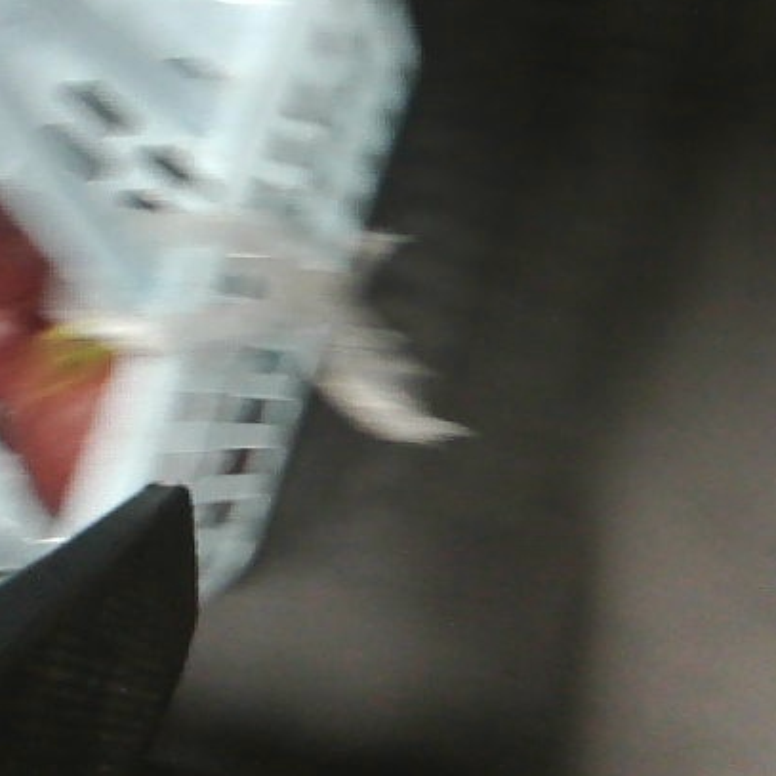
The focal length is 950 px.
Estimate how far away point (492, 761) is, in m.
0.331
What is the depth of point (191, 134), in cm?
36.3
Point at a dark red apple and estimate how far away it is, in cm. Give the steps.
Location: (54, 389)
Edge pixels: (2, 399), (89, 433)
Size in the image = √((89 - 2)² + (433 - 399)²) = 93 px
Physical size ≈ 3.0 cm
Depth = focal length × physical size / size in the image = 950 × 3.0 / 93 = 30.6 cm
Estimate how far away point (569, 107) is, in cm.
36.0
